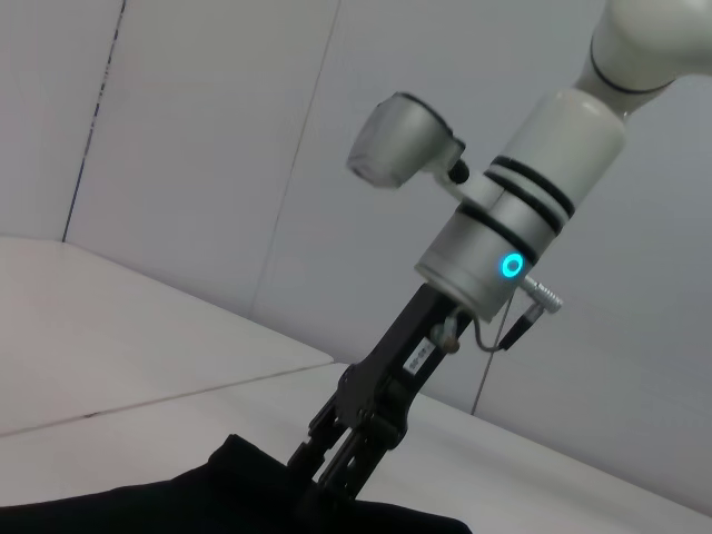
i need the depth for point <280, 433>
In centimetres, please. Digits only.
62.9

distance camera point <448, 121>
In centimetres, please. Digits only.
93.0

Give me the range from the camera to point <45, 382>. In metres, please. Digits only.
0.585

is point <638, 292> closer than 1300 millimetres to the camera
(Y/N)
Y

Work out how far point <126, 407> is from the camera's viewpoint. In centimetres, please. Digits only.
58.3

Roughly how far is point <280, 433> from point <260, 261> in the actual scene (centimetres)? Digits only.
45.1

